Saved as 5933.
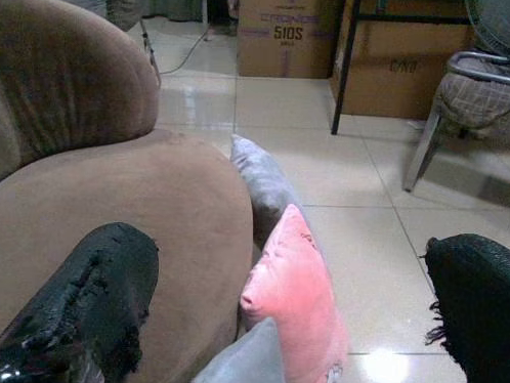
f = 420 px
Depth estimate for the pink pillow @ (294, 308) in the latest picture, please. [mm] 701
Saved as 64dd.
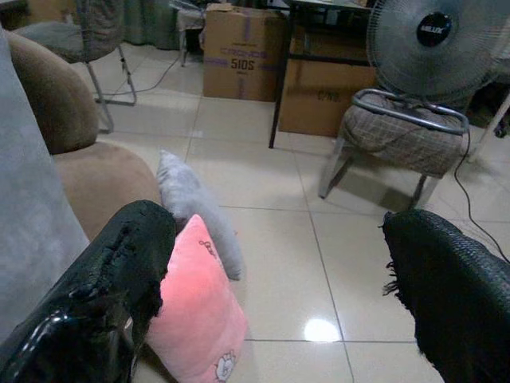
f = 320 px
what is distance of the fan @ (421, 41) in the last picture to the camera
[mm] 1022
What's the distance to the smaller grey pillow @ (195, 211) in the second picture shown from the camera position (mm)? 807
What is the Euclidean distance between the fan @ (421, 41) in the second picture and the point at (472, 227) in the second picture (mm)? 790
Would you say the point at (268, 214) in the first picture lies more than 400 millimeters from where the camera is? Yes
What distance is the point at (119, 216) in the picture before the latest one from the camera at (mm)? 694
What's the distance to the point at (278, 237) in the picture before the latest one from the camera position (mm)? 802
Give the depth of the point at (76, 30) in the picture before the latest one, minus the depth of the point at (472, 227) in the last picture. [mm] -483
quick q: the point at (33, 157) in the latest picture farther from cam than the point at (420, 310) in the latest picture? Yes
